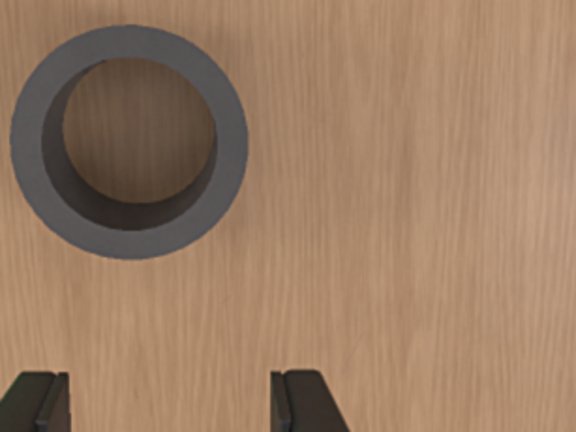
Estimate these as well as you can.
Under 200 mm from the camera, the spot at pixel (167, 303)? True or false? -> False.
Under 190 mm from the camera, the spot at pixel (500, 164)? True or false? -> False.
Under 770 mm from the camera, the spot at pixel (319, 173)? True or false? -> True.
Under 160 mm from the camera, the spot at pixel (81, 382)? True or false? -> False.
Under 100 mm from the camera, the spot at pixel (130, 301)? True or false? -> False.
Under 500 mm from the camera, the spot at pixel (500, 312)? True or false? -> True.
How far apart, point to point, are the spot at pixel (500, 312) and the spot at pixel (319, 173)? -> 126 mm.
